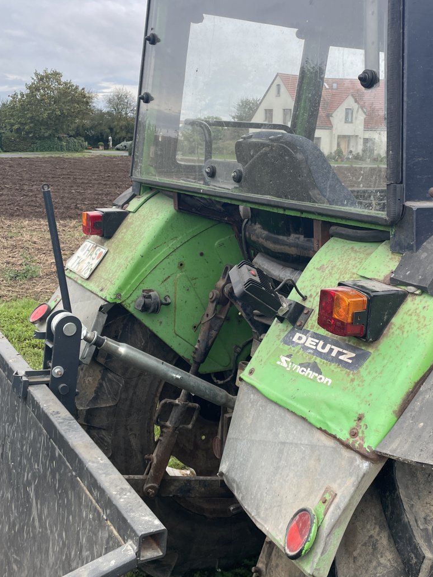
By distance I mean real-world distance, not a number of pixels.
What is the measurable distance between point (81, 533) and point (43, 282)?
6.03 metres

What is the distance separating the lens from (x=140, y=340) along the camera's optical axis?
2.69 metres

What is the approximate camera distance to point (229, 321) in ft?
8.86

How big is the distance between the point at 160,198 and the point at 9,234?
307 inches

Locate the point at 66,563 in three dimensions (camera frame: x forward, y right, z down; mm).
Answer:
(1809, -374, 690)

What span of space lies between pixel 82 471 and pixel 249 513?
413mm

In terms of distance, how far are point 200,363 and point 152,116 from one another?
3.47ft

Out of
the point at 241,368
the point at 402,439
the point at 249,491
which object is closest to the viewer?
the point at 402,439

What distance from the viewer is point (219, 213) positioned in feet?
9.06

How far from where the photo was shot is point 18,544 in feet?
6.79

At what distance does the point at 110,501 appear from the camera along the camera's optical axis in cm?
154

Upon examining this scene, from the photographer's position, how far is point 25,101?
45017 mm

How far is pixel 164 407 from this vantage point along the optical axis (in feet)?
8.94

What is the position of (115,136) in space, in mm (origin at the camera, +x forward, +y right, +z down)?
(50664, -7391, -11106)

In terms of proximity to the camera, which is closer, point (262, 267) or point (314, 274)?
point (314, 274)

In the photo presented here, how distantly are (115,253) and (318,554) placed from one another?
1594 mm

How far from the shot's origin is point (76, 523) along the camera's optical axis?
5.77ft

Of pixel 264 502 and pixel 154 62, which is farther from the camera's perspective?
pixel 154 62

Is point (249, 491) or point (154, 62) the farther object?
point (154, 62)

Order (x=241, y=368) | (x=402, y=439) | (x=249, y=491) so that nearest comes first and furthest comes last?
(x=402, y=439) → (x=249, y=491) → (x=241, y=368)

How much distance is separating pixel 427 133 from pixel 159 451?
1411 mm

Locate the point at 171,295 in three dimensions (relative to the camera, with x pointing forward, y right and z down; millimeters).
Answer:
(2654, -169, 26)

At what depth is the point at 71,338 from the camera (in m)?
2.06
